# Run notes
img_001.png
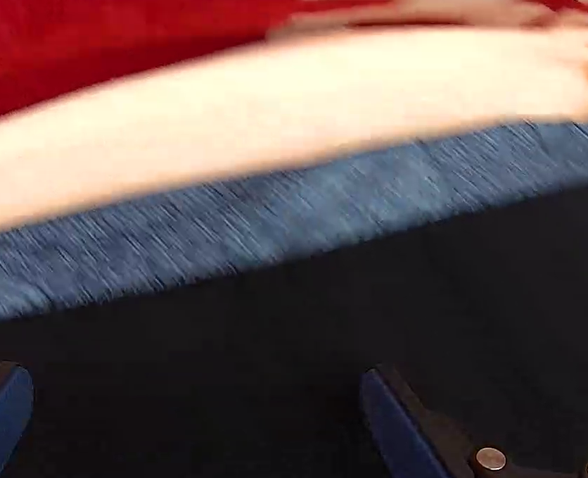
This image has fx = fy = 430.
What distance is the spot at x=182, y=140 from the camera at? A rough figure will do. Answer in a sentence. It's about 17 centimetres away.
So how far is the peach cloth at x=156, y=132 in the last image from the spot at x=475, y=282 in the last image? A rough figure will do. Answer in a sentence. The distance is about 14 centimetres.
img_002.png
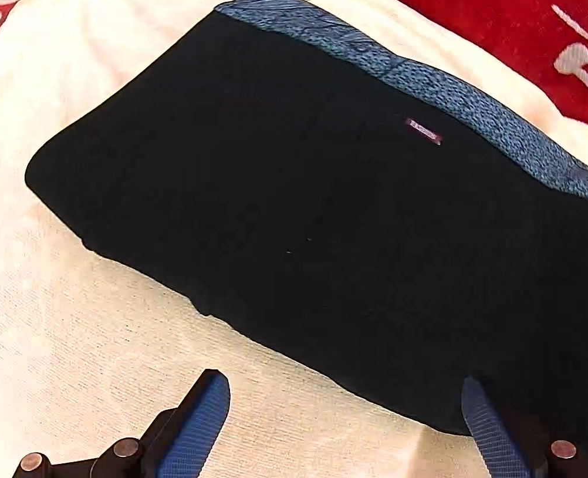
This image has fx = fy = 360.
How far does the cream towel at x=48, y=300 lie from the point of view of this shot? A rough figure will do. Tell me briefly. About 20 centimetres.
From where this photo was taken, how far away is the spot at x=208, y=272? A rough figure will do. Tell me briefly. About 18 centimetres from the camera.
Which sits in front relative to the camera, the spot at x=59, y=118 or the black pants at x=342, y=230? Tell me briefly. The black pants at x=342, y=230, by the look of it.
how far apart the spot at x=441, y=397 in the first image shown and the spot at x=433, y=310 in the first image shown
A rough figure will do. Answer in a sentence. They're about 3 centimetres apart.
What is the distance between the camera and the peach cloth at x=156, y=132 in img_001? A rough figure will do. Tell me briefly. Around 16 centimetres.
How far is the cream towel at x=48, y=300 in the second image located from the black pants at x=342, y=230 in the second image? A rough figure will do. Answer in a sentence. My estimate is 20 centimetres.
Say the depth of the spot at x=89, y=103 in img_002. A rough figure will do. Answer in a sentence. It's 24 centimetres away.
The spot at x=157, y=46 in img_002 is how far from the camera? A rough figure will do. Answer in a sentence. I'd say 25 centimetres.
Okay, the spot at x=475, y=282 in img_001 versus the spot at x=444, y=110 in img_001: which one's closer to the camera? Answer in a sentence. The nearer one is the spot at x=475, y=282 in img_001.
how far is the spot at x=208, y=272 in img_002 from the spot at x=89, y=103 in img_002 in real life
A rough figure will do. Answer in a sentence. It comes to 18 centimetres.
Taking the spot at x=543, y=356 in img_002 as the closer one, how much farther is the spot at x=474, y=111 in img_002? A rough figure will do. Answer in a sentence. The spot at x=474, y=111 in img_002 is farther by 5 centimetres.
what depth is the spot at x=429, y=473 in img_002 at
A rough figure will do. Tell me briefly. Looks like 18 centimetres.
